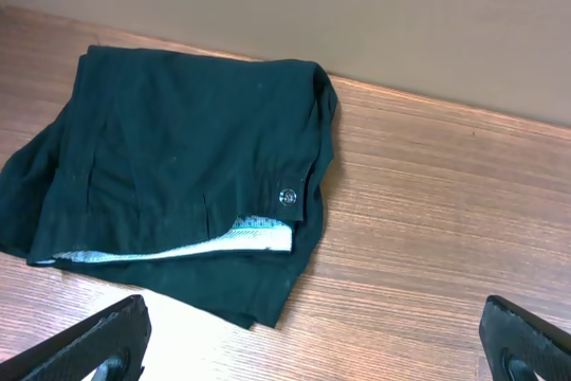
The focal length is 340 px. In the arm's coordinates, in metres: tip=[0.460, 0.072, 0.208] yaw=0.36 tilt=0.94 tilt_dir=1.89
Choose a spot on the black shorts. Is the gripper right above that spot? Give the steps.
Black shorts: pixel (180, 159)
Where the gripper would land: (301, 352)
Offset right in the picture ~ -0.121 m
Offset up in the picture ~ 0.166 m
Picture right, in the arm's axes = (cos(yaw), sin(yaw)) = (cos(0.36), sin(0.36)) = (0.936, 0.352)
Picture up, in the arm's axes = (-sin(yaw), cos(yaw)) = (-0.352, 0.936)
Move = offset right * picture right + offset up * picture up = -0.121 * (0.936, 0.352) + 0.166 * (-0.352, 0.936) = (-0.172, 0.113) m
Goal = tip + move = (0.460, 0.072) + (-0.172, 0.113) = (0.288, 0.185) m
Length of the move = sqrt((-0.172)**2 + 0.113**2) = 0.206 m
Lined up (within 0.02 m)? 0.206 >= 0.02, so no
